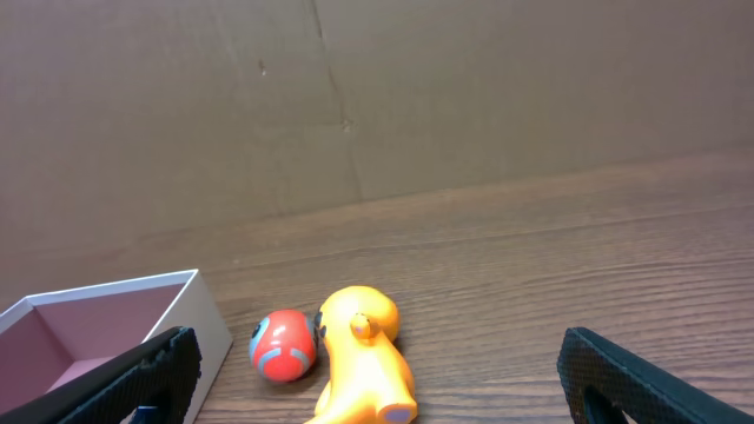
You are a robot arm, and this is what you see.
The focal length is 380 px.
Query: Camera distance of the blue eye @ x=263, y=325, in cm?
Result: 32.0 cm.
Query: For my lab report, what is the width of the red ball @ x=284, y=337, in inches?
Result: 2.1 in.
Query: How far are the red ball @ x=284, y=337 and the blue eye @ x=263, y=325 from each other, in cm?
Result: 2.3 cm.
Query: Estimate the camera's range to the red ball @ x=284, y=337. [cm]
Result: 31.1 cm.
